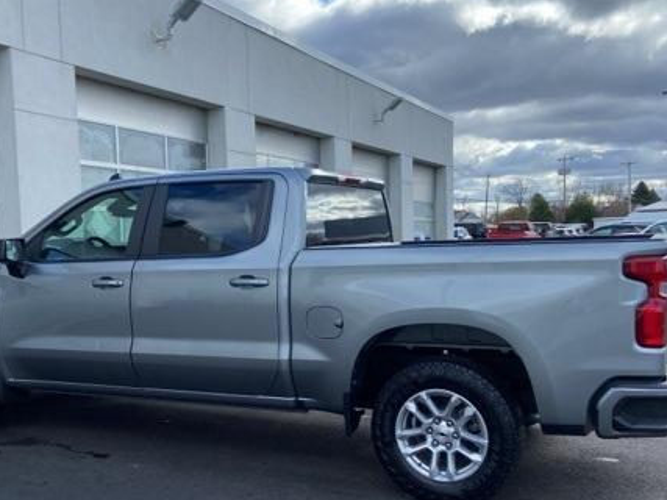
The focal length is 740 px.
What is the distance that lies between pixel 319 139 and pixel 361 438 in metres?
12.8

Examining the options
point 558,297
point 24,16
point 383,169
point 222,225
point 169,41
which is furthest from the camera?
point 383,169

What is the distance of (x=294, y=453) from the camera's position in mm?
5299

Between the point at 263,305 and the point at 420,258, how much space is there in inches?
41.8

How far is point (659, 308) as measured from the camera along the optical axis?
3853 millimetres

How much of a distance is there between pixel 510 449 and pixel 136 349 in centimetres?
257

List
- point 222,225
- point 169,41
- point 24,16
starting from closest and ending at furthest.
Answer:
point 222,225
point 24,16
point 169,41

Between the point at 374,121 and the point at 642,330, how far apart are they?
16.7 metres

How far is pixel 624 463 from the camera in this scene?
5.07 meters

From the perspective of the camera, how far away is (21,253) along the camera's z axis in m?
5.44

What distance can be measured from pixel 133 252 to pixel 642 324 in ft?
10.8

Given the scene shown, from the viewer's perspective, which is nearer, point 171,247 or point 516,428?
point 516,428

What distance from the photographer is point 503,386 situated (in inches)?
169

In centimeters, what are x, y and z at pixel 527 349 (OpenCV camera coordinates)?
(105, 54, 404)

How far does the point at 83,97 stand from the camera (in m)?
11.0

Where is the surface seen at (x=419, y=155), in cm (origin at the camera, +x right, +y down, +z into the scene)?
(267, -294, 2347)

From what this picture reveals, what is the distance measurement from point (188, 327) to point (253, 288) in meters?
0.58

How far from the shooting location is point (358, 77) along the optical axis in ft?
63.6

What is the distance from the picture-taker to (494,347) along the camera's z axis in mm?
4236

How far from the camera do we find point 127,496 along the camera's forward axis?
439cm

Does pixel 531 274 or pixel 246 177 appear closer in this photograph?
pixel 531 274

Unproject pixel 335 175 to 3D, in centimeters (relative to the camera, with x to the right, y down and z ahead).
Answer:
(1, -53, 534)

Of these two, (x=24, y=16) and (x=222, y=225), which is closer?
(x=222, y=225)
